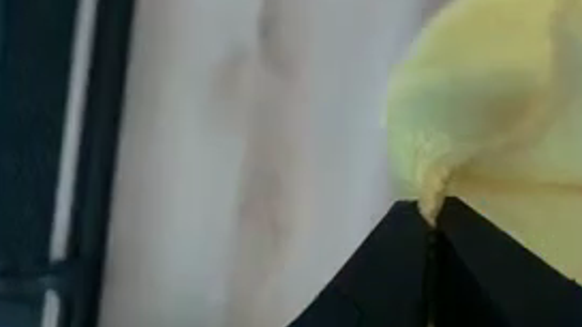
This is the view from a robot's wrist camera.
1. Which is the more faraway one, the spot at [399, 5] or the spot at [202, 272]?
the spot at [202, 272]
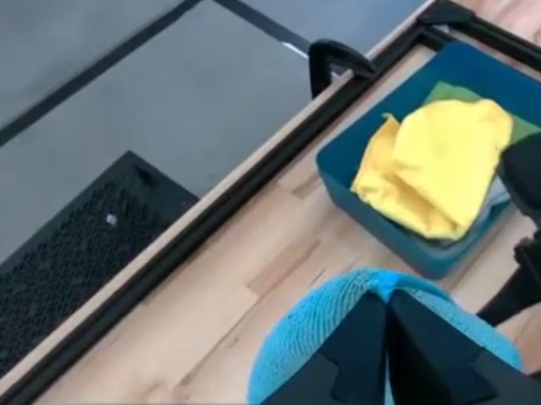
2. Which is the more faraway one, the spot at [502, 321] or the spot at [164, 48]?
the spot at [164, 48]
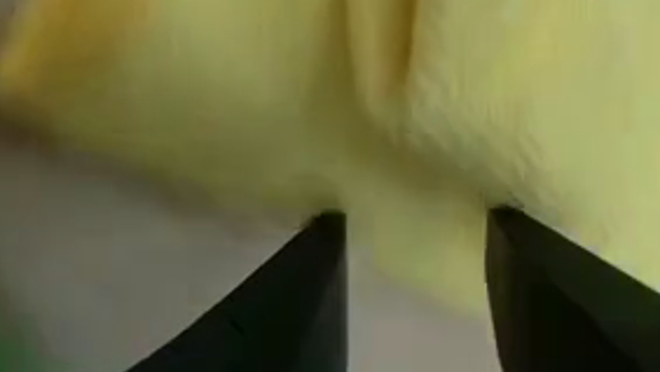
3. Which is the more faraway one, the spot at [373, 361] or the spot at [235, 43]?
the spot at [373, 361]
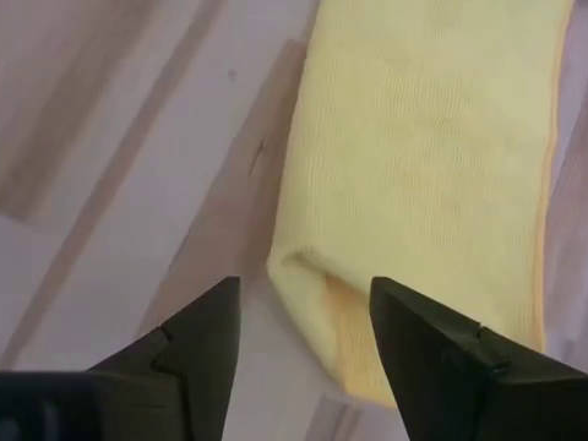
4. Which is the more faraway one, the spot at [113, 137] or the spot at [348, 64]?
the spot at [348, 64]
